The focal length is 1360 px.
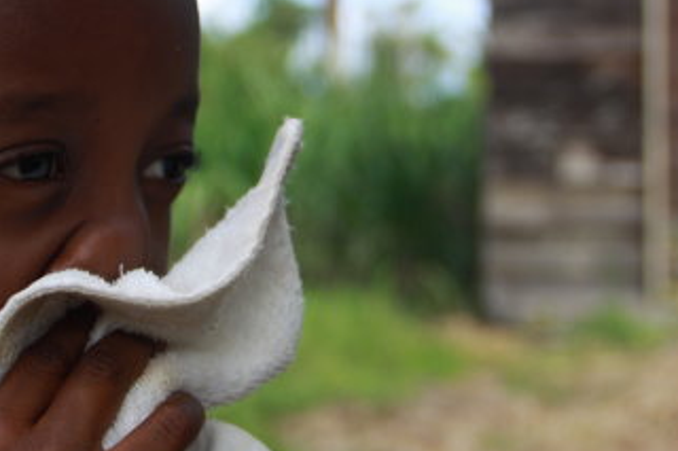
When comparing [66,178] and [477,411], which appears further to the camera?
[477,411]

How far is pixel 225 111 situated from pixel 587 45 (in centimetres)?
223

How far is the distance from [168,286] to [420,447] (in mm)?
4243

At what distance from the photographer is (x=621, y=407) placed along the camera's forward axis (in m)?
5.66

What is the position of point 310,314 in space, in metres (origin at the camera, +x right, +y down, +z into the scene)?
(-0.15, 0.45, 6.92)

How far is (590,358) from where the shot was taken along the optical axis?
262 inches

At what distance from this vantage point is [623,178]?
7563mm

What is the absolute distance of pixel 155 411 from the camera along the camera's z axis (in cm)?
101

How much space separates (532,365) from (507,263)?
48.9 inches

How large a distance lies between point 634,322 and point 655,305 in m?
0.42

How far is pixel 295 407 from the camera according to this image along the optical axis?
5.54 m

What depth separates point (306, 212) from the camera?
26.5ft

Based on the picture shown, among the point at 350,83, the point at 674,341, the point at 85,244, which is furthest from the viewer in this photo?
the point at 350,83

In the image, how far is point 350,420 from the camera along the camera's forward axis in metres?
5.48

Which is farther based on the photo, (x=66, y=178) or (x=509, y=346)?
(x=509, y=346)

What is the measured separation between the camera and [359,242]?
26.5 feet

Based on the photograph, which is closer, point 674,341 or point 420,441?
point 420,441

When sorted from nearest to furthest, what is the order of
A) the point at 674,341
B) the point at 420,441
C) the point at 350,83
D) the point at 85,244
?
the point at 85,244
the point at 420,441
the point at 674,341
the point at 350,83

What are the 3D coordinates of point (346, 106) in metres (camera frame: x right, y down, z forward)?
(0.05, -0.75, 8.63)

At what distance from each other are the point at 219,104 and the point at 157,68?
24.3ft

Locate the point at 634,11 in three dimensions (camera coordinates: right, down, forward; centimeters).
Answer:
(163, -118, 751)

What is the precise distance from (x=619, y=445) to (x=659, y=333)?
1.95 meters

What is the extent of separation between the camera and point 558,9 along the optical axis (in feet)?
24.9
